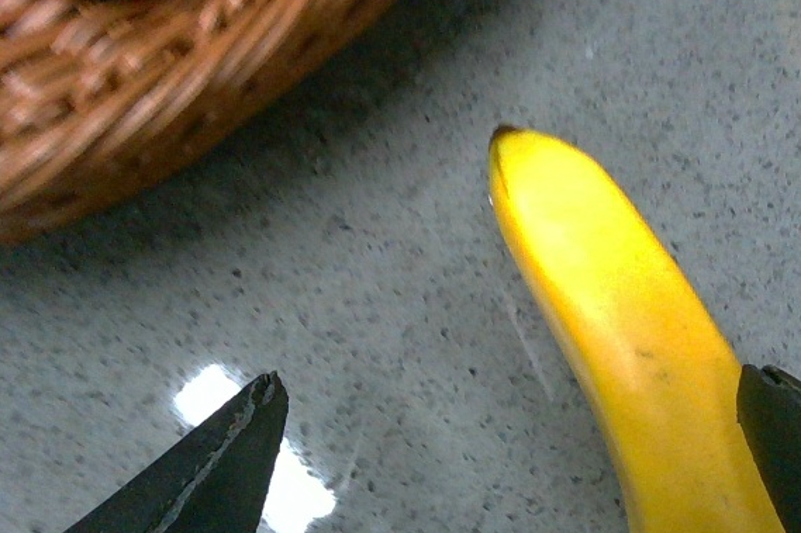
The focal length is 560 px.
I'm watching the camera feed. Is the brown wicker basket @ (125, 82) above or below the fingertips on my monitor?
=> Above.
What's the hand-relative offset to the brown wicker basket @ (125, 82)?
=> 7.1 centimeters left, then 4.5 centimeters up, then 3.5 centimeters forward.
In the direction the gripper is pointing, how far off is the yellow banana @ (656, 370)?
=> 2.0 centimeters.
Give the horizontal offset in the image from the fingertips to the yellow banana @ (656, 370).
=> 3.8 centimeters right.
